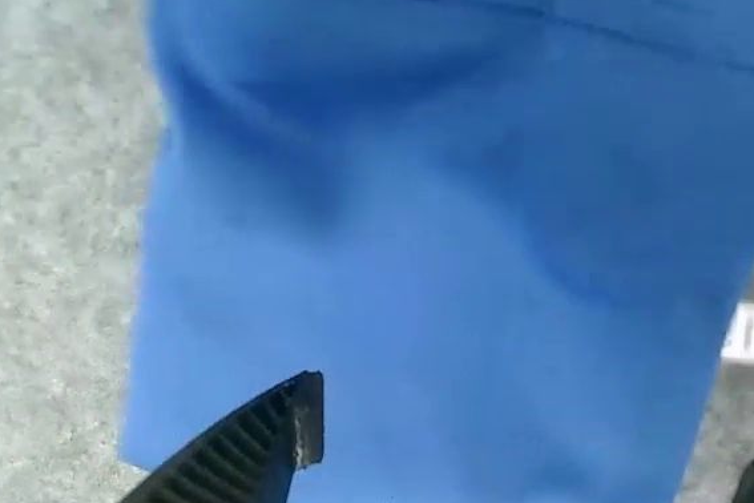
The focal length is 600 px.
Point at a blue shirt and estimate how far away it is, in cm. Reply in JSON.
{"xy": [434, 240], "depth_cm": 16.4}
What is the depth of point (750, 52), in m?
0.139
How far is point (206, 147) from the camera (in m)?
0.164
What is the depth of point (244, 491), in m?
0.095
